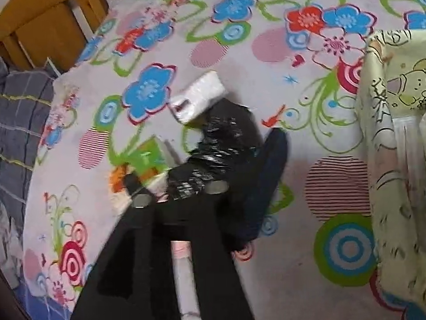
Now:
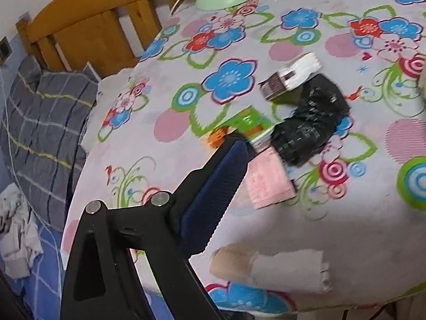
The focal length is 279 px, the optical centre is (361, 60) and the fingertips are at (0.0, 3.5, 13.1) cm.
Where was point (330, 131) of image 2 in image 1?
[234, 175]
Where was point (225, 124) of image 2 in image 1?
[126, 160]
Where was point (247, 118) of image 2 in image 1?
[146, 155]
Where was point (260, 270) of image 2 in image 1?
out of view
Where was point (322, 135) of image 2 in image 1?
[222, 181]
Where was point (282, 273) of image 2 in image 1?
out of view
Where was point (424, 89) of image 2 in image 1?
[360, 118]
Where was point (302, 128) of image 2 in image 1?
[197, 175]
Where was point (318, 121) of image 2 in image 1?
[217, 163]
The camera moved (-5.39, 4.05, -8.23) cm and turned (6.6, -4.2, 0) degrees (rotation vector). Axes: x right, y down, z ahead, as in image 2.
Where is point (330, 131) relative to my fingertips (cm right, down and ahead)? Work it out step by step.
Same point in image 1: (234, 175)
Lens distortion: too large to triangulate
Depth ≈ 26.3 cm
Right of the camera ≈ -3.0 cm
Down from the camera ≈ 6.9 cm
From the fingertips = (right, down, depth) - fingertips = (-3.0, 6.9, 26.3) - (0.0, 3.5, 13.1) = (-3.0, 3.4, 13.2) cm
Would closing now pinch that exact spot? no
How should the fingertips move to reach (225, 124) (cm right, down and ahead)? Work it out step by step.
Same point in image 1: (126, 160)
Lens distortion: too large to triangulate
Depth ≈ 24.8 cm
Right of the camera ≈ -13.5 cm
Down from the camera ≈ 6.3 cm
From the fingertips = (right, down, depth) - fingertips = (-13.5, 6.3, 24.8) - (0.0, 3.5, 13.1) = (-13.5, 2.8, 11.7) cm
Would closing now pinch that exact spot? no
